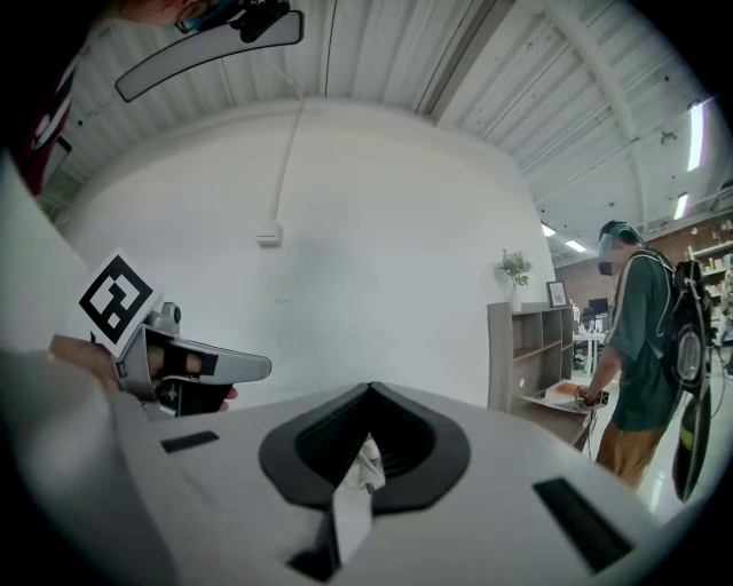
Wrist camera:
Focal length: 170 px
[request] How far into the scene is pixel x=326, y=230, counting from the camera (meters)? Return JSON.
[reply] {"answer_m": 0.680}
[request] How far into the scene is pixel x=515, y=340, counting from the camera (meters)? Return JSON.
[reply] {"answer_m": 0.820}
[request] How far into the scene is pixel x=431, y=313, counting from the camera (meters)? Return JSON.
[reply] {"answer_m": 0.716}
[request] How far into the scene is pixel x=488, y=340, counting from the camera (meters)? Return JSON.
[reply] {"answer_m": 0.764}
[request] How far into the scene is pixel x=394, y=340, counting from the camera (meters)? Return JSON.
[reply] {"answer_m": 0.667}
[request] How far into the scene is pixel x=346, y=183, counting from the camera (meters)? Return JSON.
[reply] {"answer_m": 0.733}
